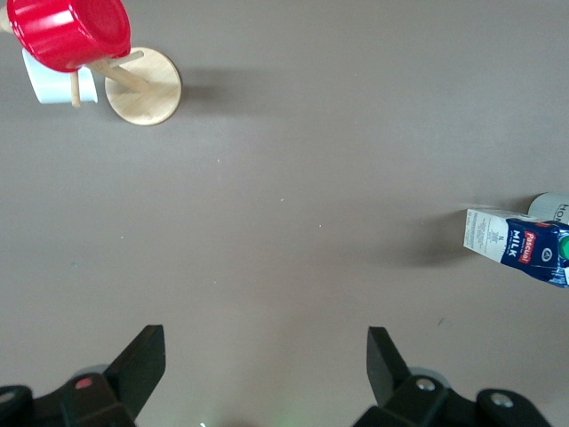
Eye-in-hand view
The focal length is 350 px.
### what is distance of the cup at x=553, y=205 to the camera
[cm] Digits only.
57

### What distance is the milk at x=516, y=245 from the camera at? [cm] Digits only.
50

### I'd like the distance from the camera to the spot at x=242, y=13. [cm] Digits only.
56

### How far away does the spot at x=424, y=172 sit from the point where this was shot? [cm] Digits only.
61

